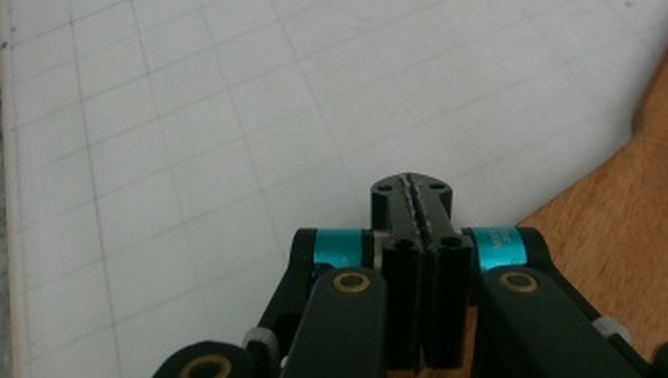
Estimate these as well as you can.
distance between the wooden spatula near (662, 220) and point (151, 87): 15.3 cm.
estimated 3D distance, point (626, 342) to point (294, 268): 5.2 cm.
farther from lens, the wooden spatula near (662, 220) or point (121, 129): Point (121, 129).
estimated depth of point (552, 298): 6.1 cm.
